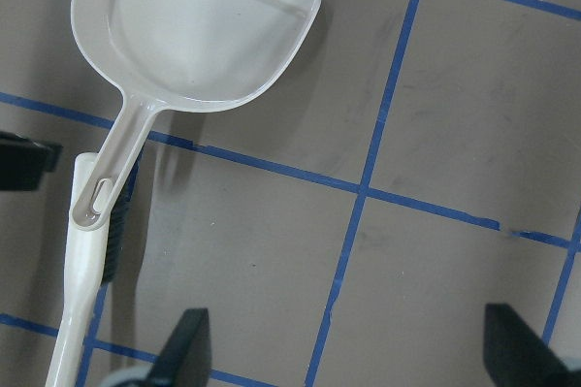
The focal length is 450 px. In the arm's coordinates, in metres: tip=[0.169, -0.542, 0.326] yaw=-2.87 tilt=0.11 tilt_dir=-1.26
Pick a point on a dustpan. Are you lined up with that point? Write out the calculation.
Dustpan: at (190, 32)
Spot straight below the gripper: (326, 212)
Error right in the image ≈ -0.140 m
Error up in the image ≈ 0.193 m
Image right, in the arm's axes = (cos(yaw), sin(yaw)) = (cos(-2.87), sin(-2.87)) = (-0.963, -0.268)
Image up, in the arm's axes = (-sin(yaw), cos(yaw)) = (0.268, -0.963)
Move = error right · image right + error up · image up = -0.140 · (-0.963, -0.268) + 0.193 · (0.268, -0.963) = (0.187, -0.148) m
Target = tip + move = (0.169, -0.542) + (0.187, -0.148) = (0.356, -0.690) m
Distance to move = √(0.187² + (-0.148)²) = 0.238 m
Lined up (within 0.02 m)? 0.238 ≥ 0.02, so no
